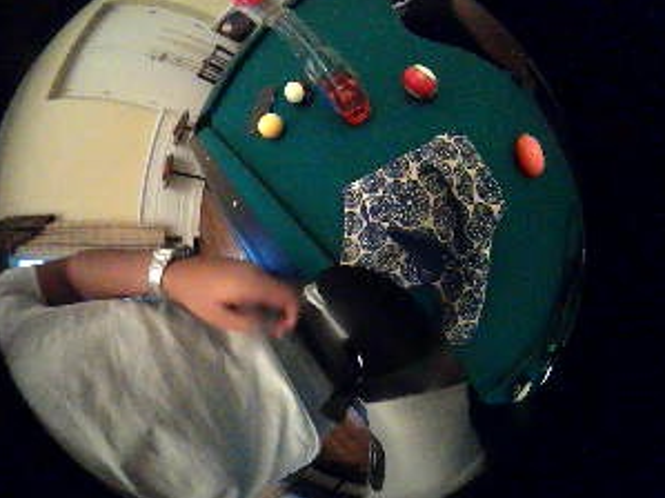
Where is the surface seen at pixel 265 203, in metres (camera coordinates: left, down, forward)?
(0.128, -0.090, 0.313)

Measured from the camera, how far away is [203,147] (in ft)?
1.508

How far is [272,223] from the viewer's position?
0.303m

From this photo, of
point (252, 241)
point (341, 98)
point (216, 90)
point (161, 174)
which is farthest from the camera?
point (161, 174)

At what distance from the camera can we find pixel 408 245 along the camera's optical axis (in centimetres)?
15.0

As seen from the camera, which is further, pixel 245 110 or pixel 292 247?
pixel 245 110

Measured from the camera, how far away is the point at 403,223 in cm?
13.9

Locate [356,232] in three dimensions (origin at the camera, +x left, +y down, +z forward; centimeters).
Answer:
(-3.8, -2.5, 26.7)

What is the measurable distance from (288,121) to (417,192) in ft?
1.152

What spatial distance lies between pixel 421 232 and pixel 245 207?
1.133 ft

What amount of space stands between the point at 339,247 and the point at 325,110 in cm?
27.6

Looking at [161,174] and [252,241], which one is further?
[161,174]

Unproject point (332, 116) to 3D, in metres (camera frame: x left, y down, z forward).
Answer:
(-0.012, -0.254, 0.280)

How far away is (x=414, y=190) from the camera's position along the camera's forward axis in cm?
13.9

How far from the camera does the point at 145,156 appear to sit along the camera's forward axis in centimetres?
106.7

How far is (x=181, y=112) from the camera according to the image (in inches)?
47.47

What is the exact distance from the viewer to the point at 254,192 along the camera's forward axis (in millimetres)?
326

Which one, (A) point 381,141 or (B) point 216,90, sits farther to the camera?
(B) point 216,90

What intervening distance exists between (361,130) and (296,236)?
21.7cm

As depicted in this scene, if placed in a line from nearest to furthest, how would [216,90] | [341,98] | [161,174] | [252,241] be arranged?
[341,98]
[252,241]
[216,90]
[161,174]

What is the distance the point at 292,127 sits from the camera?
32.0 cm

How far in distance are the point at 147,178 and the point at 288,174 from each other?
2331 mm

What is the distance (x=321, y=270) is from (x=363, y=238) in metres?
0.079
